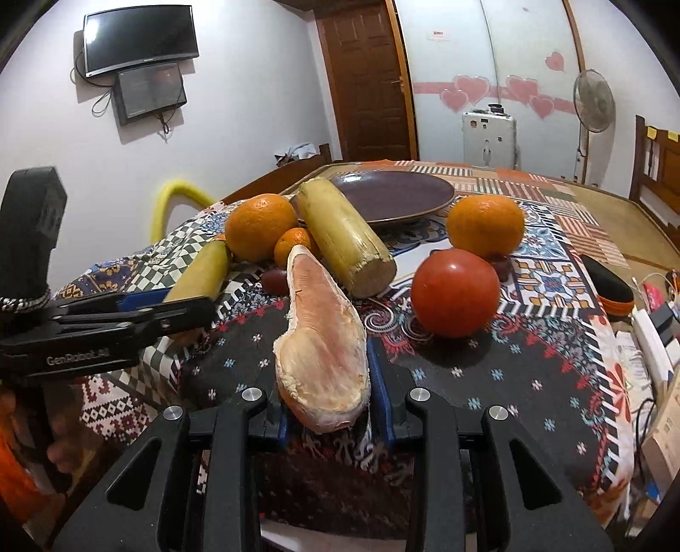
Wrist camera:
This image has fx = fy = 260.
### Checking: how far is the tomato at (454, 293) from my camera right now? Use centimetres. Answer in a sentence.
In this image, the depth of the tomato at (454, 293) is roughly 11.4 centimetres.

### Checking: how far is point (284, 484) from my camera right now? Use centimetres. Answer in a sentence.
In this image, the depth of point (284, 484) is roughly 13.5 centimetres.

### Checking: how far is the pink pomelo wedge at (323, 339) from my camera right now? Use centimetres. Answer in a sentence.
In this image, the depth of the pink pomelo wedge at (323, 339) is roughly 10.0 centimetres.

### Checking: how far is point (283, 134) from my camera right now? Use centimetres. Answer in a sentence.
In this image, the depth of point (283, 134) is roughly 195.4 centimetres.

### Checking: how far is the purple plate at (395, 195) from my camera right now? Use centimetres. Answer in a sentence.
In this image, the depth of the purple plate at (395, 195) is roughly 30.0 centimetres.

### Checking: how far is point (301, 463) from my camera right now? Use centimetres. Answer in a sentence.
In this image, the depth of point (301, 463) is roughly 10.8 centimetres.

